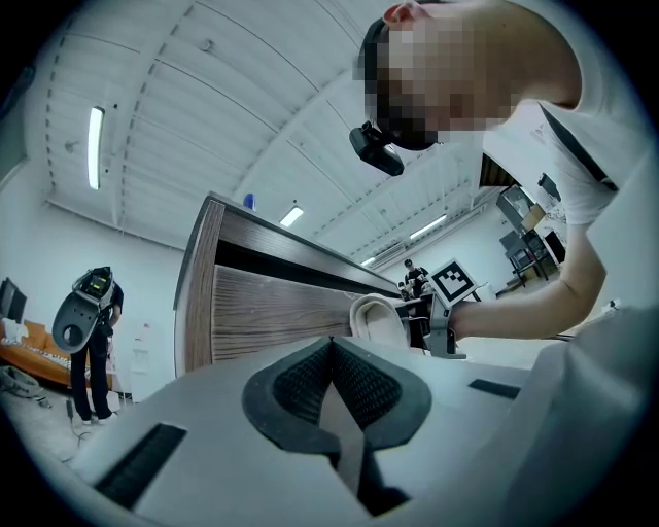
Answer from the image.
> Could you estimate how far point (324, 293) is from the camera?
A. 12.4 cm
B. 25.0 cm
B.
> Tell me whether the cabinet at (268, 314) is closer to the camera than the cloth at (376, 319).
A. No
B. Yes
B.
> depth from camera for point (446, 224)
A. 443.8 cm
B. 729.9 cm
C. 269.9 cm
A.
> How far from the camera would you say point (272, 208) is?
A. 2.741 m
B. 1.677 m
A.
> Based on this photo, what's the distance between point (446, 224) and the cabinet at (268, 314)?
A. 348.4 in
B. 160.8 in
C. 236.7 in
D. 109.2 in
C.
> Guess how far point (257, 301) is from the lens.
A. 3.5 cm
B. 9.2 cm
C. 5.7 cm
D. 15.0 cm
D.
